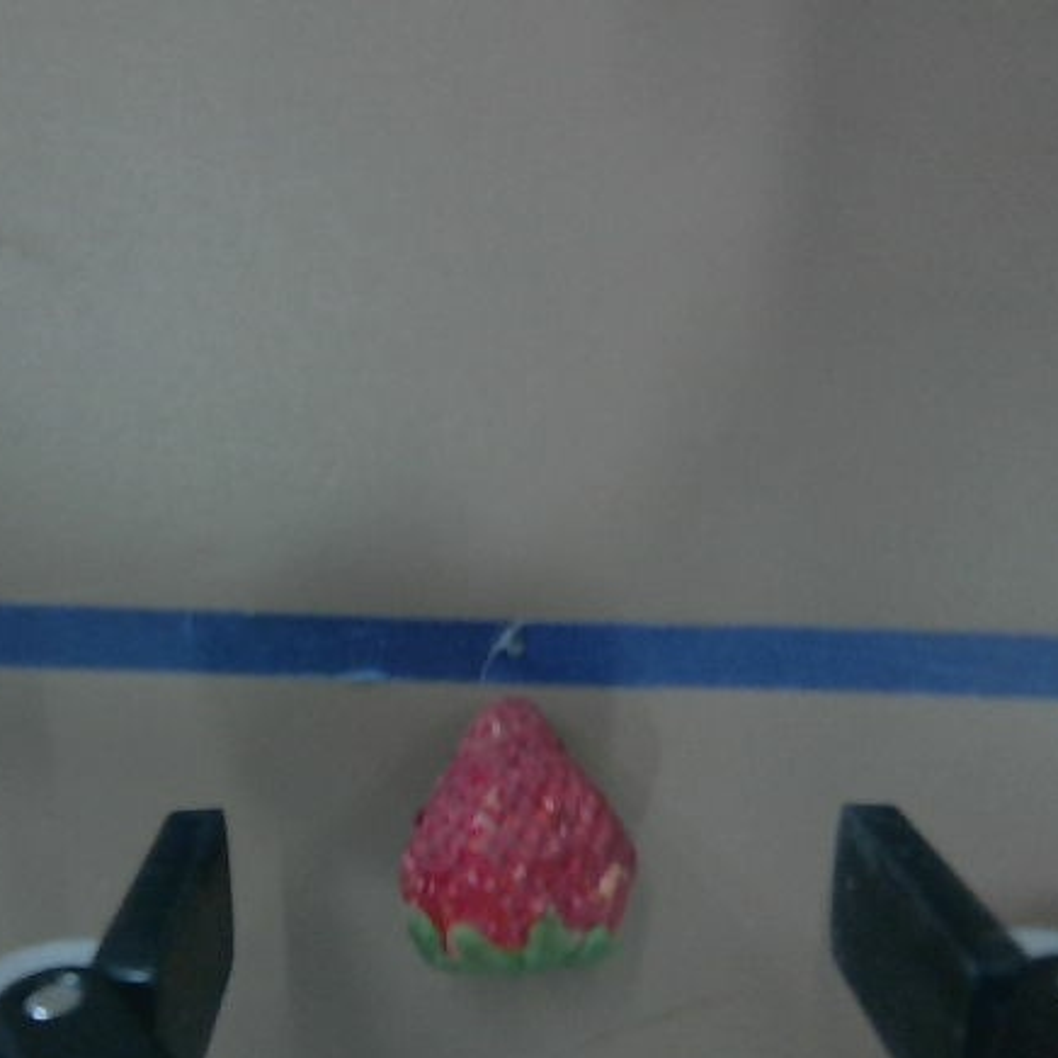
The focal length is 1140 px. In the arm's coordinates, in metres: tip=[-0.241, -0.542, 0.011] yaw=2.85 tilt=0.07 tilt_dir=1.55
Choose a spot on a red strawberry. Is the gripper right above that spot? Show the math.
Red strawberry: at (518, 862)
Where the gripper would land: (530, 854)
Error right in the image ≈ -0.003 m
Error up in the image ≈ 0.005 m
Image right, in the arm's axes = (cos(yaw), sin(yaw)) = (cos(2.85), sin(2.85)) = (-0.958, 0.287)
Image up, in the arm's axes = (-sin(yaw), cos(yaw)) = (-0.287, -0.958)
Move = error right · image right + error up · image up = -0.003 · (-0.958, 0.287) + 0.005 · (-0.287, -0.958) = (0.001, -0.006) m
Target = tip + move = (-0.241, -0.542) + (0.001, -0.006) = (-0.240, -0.548) m
Distance to move = √(0.001² + (-0.006)²) = 0.006 m
Lined up (within 0.02 m)? 0.006 < 0.02, so yes
